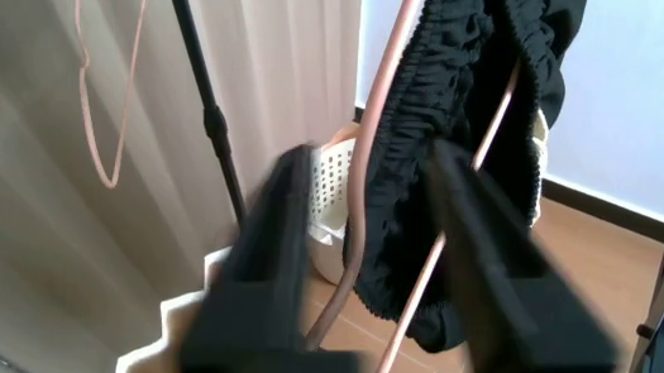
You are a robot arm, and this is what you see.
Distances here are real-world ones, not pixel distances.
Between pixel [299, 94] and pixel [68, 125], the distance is 0.62 m.
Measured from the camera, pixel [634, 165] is 1.38 m away.
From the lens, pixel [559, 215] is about 1.56 m away.
